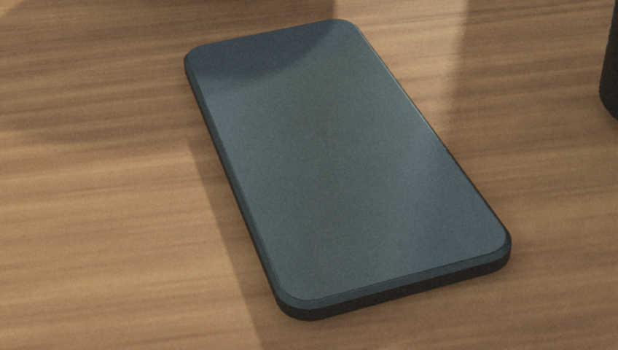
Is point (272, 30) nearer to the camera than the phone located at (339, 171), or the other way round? the phone located at (339, 171)
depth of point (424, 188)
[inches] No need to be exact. 12 inches
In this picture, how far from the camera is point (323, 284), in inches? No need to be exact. 10 inches
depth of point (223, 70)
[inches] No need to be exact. 14 inches
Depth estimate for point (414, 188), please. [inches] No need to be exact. 12 inches
